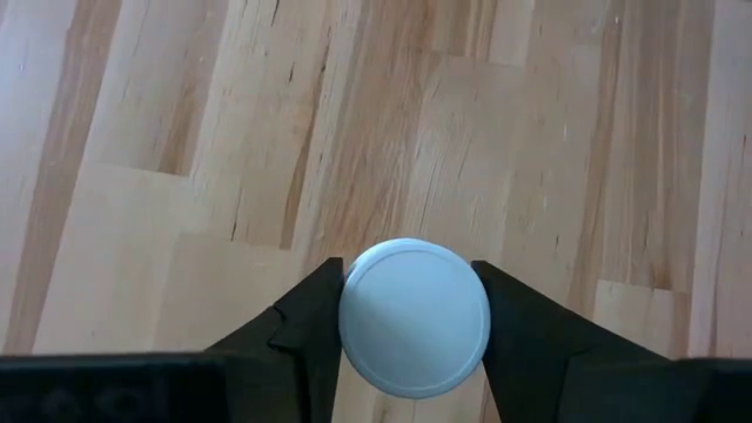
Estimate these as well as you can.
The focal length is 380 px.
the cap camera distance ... 9 cm
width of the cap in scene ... 4 cm
